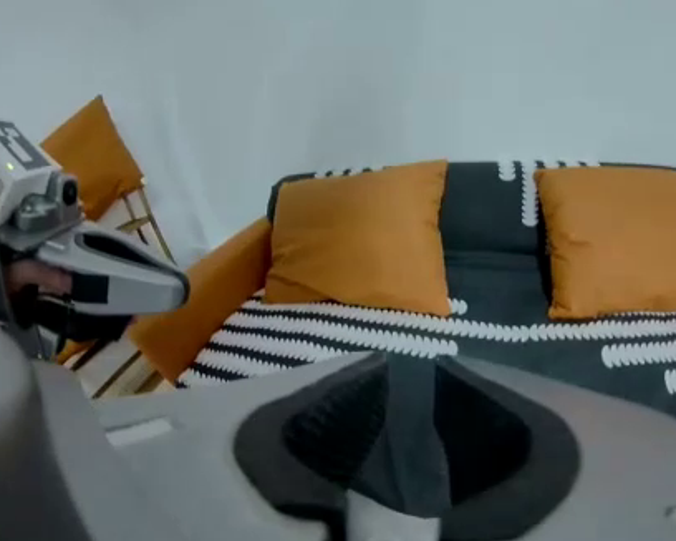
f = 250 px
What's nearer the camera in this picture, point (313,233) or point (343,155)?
point (313,233)
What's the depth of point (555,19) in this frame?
28.2 cm
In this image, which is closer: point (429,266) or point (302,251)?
point (429,266)
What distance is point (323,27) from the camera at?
57.5 cm
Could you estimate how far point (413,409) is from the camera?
40.4 cm
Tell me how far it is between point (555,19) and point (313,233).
88.0 cm
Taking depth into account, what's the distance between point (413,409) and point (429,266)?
29.6 cm
